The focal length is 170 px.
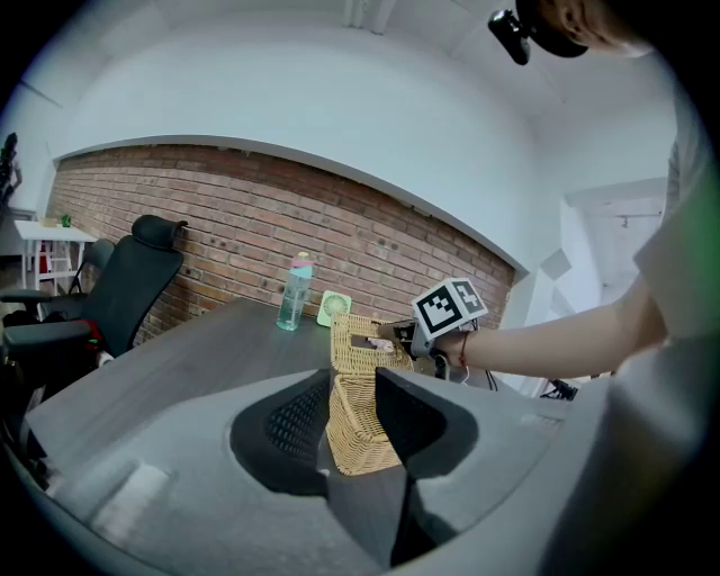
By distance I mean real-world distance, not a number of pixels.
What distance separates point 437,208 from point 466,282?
653 mm

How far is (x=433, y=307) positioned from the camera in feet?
0.736

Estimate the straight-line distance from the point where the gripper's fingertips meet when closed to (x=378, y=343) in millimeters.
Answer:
534

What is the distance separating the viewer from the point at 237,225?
67.4 centimetres

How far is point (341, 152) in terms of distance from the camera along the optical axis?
0.603m

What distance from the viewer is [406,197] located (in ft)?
2.389

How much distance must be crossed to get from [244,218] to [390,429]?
90.4 cm

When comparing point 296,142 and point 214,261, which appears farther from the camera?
point 214,261

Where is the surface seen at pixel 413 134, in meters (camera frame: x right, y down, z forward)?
(0.269, -0.749, 0.651)

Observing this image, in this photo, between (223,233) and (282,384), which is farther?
(223,233)

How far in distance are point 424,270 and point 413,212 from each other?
323 mm

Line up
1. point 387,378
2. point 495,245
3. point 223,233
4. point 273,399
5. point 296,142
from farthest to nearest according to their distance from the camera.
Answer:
point 495,245 → point 223,233 → point 296,142 → point 387,378 → point 273,399

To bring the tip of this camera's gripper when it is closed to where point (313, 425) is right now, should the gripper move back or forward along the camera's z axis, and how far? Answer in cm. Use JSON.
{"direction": "back", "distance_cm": 2.6}

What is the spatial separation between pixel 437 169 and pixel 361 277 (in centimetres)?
66.2

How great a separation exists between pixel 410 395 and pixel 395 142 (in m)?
0.930

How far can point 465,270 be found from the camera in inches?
37.55

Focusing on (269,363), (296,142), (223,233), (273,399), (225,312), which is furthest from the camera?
(223,233)

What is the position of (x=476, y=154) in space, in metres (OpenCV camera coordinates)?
(0.699, -0.782, 0.737)

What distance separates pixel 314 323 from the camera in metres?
0.717

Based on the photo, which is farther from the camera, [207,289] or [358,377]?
[207,289]

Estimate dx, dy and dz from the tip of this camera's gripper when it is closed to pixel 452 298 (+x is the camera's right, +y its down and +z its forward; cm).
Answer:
(11.6, -3.6, 9.7)

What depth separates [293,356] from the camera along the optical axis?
42.0cm

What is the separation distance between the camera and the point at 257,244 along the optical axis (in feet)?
2.312

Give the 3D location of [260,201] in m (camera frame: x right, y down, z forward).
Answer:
(-0.461, -0.393, 0.683)

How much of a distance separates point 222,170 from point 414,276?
114.9 centimetres

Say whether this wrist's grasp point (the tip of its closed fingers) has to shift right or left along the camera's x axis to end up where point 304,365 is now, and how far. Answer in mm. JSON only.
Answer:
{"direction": "left", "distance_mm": 147}

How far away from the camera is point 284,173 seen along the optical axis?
0.686 meters
